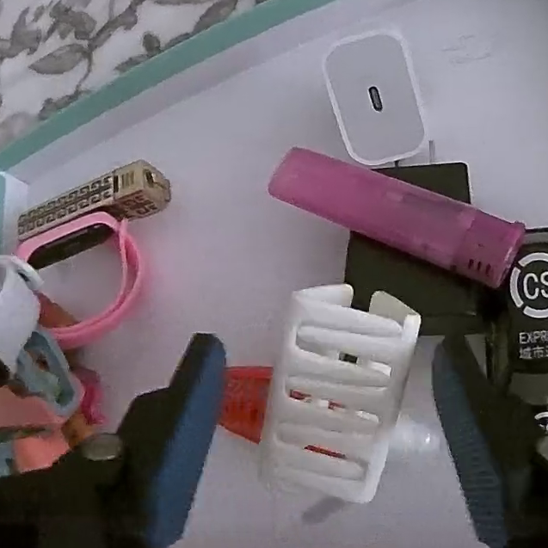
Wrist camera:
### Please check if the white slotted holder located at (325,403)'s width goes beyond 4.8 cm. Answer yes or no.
no

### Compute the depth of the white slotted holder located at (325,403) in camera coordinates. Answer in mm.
That's 119 mm.

